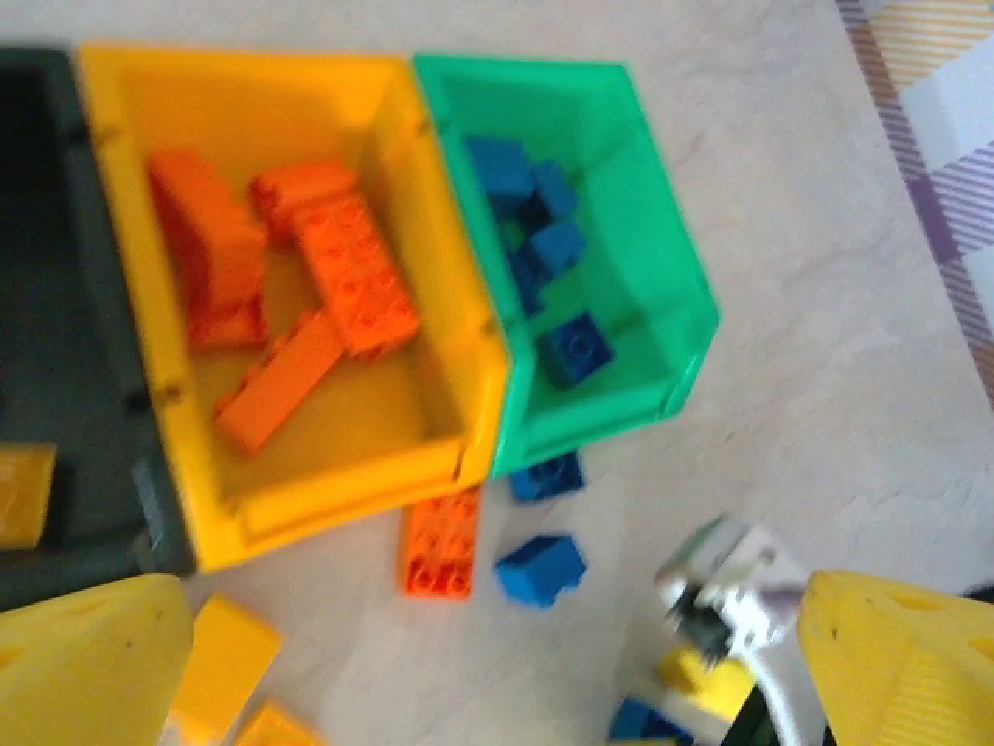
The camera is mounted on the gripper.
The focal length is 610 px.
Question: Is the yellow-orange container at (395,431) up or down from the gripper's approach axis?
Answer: Down.

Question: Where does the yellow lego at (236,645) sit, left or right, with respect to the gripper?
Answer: Left.

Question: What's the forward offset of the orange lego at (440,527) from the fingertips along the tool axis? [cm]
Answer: Roughly 14.7 cm.

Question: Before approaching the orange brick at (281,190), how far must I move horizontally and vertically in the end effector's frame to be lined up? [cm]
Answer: 9.0 cm to the left, 2.9 cm up.

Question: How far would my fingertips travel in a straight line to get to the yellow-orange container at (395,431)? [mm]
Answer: Roughly 202 mm.

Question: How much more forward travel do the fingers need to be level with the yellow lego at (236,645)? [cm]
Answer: Roughly 8.6 cm.

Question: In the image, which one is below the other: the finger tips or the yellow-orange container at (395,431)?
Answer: The finger tips.

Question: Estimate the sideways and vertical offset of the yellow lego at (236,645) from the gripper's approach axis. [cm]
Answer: 9.1 cm to the left, 11.1 cm down.

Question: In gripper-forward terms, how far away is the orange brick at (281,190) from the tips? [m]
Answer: Roughly 0.204 m.

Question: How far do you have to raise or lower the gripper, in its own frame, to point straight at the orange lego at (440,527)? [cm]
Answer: 10.8 cm down.

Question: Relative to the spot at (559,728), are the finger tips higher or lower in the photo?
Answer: Higher.

